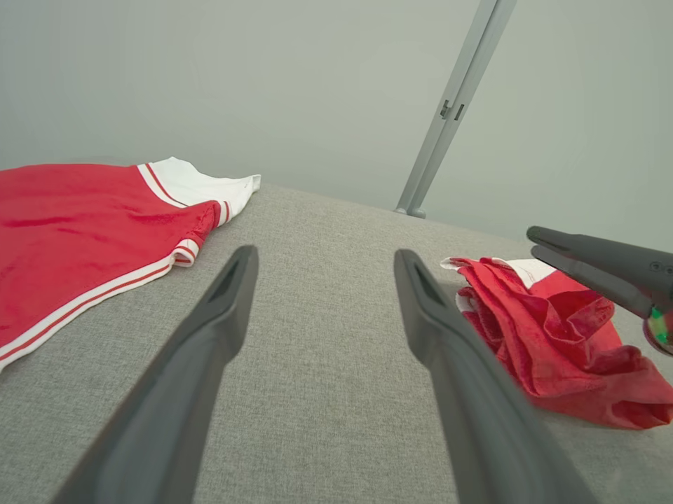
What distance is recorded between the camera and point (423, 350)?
0.082m

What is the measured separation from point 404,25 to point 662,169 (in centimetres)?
73.8

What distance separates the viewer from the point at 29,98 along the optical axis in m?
0.571

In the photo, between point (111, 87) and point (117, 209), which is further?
point (111, 87)

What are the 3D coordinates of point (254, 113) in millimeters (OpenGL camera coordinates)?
(-160, 271, -646)

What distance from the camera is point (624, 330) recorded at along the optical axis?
1.270 ft

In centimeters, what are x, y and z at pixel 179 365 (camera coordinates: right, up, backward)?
(-3.1, -2.2, -6.5)

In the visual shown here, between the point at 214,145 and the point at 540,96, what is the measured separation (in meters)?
0.671

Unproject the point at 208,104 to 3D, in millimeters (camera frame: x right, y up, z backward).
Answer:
(-243, 281, -625)

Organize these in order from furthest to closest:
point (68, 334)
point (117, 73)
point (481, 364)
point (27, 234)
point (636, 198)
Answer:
point (636, 198)
point (117, 73)
point (27, 234)
point (68, 334)
point (481, 364)

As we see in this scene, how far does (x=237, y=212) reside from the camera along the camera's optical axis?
1.130 ft

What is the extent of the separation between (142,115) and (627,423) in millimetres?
792

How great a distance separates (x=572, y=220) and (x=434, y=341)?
1007 millimetres

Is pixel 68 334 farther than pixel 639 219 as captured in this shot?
No

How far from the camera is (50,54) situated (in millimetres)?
539

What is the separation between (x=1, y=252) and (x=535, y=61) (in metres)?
0.853

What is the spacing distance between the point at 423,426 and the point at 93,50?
74.2cm

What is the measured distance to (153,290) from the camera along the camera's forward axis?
246 millimetres

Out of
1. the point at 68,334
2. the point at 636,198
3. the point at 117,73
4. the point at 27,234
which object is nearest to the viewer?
the point at 68,334

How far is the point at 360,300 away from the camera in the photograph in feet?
0.980

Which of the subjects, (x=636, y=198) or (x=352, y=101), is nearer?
(x=352, y=101)

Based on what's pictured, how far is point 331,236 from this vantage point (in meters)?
0.375

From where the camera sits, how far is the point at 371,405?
226 mm
